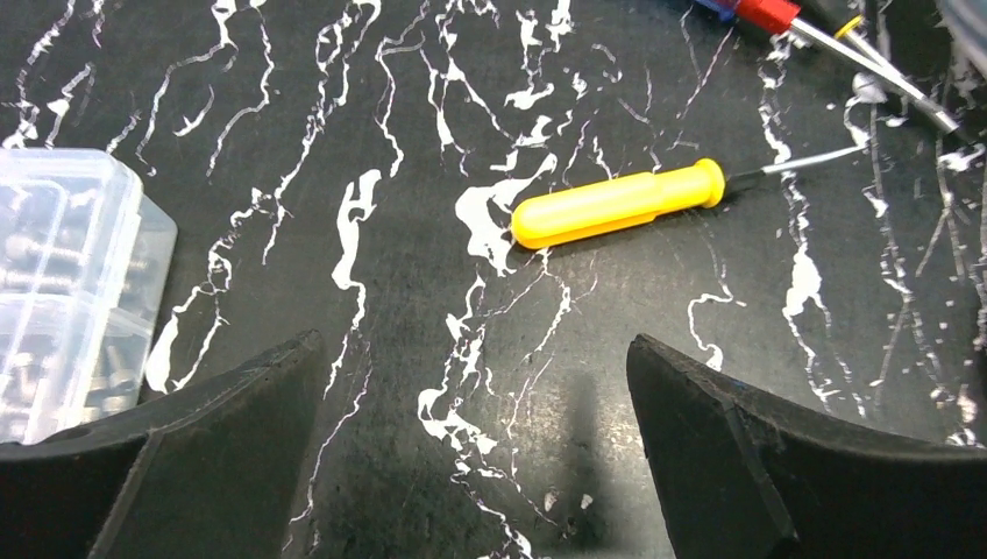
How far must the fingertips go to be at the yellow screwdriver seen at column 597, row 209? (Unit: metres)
0.073 metres.
